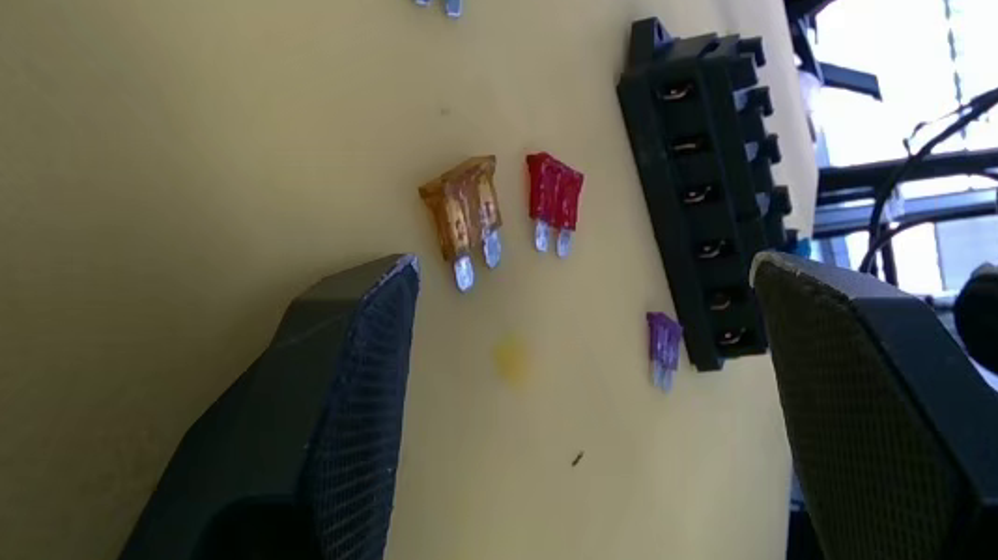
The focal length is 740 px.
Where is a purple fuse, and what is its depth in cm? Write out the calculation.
Position in the image: (662, 329)
Endpoints: (663, 313), (668, 390)
Apparent span = sqrt((668 - 663)^2 + (390 - 313)^2) = 77 px
Actual span ≈ 2.1 cm
Distance from the camera = focal length * actual span / apparent span = 740 * 2.1 / 77 = 20.2 cm
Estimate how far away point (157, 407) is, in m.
0.07
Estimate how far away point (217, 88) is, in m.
0.08
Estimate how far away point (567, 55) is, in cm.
17.6
